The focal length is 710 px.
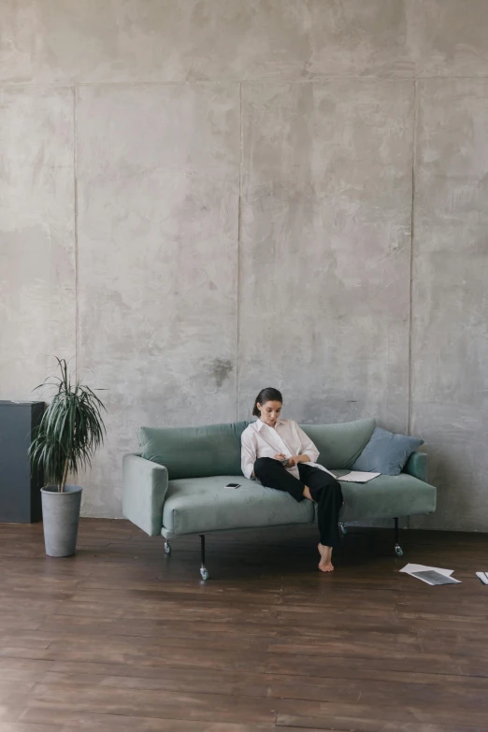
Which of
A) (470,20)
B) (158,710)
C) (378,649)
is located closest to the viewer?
(158,710)

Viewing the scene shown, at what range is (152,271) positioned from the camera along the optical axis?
19.7 feet

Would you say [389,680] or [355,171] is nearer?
[389,680]

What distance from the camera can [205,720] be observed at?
2.72 meters

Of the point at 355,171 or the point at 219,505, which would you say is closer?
the point at 219,505

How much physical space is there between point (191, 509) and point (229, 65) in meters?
3.69

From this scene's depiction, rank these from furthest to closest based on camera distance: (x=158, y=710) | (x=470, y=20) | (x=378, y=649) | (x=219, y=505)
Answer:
1. (x=470, y=20)
2. (x=219, y=505)
3. (x=378, y=649)
4. (x=158, y=710)

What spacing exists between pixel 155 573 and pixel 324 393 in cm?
211

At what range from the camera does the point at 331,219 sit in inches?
229

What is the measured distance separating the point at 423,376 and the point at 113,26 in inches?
154

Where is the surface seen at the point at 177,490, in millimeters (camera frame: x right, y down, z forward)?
(-444, 826, 4719)

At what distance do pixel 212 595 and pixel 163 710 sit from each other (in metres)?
1.36

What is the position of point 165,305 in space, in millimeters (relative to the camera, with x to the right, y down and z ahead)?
(-668, -514, 6000)

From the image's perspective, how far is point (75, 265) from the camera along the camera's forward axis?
6102mm

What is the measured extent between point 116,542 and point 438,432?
2697 millimetres

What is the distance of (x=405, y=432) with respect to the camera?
5.80 metres

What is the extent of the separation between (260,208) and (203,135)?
78 cm

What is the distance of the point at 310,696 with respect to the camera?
2908 millimetres

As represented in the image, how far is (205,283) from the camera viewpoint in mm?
5949

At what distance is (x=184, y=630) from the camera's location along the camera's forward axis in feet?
11.8

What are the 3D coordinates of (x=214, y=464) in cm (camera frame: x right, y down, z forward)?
(-22, 73, 525)

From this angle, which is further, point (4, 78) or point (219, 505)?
point (4, 78)

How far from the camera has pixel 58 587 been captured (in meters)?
4.26
